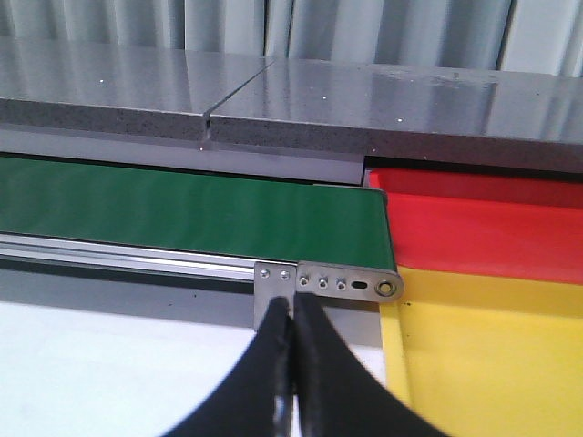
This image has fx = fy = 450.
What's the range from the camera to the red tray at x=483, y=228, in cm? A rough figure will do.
54 centimetres
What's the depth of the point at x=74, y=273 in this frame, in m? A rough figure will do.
0.44 metres
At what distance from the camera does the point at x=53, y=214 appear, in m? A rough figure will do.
0.40 metres
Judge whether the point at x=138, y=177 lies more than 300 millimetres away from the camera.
yes
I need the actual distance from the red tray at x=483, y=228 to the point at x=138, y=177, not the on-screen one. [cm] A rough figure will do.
40 centimetres
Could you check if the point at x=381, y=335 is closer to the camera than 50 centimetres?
yes
